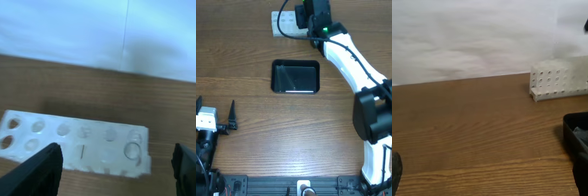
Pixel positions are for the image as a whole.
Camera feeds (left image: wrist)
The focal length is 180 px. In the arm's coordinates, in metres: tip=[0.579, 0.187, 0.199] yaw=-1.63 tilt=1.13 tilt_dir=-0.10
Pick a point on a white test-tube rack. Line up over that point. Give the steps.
White test-tube rack: pixel (25, 138)
Going straight down, the gripper lands at: (114, 184)
Error right in the image ≈ -0.110 m
Error up in the image ≈ 0.038 m
Image right, in the arm's axes = (cos(yaw), sin(yaw)) = (cos(-1.63), sin(-1.63)) = (-0.059, -0.998)
Image up, in the arm's axes = (-sin(yaw), cos(yaw)) = (0.998, -0.059)
Move = error right · image right + error up · image up = -0.110 · (-0.059, -0.998) + 0.038 · (0.998, -0.059) = (0.044, 0.108) m
Target = tip + move = (0.579, 0.187) + (0.044, 0.108) = (0.623, 0.295) m
Length of the move = √(0.044² + 0.108²) = 0.117 m
Lined up before the move (within 0.02 m)? 0.117 ≥ 0.02, so no
